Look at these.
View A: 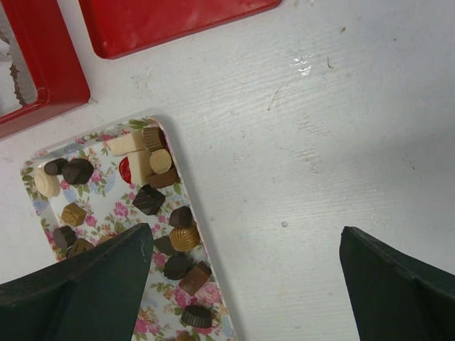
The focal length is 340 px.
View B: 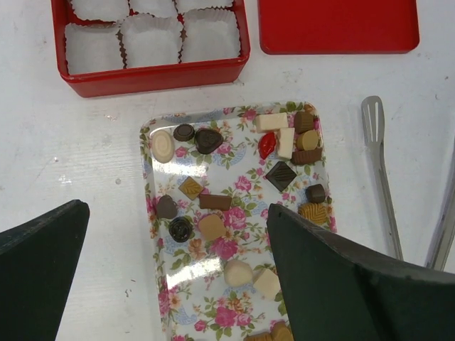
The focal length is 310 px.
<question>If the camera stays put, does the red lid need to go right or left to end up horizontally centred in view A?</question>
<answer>right</answer>
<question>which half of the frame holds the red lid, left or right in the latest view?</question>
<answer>right</answer>
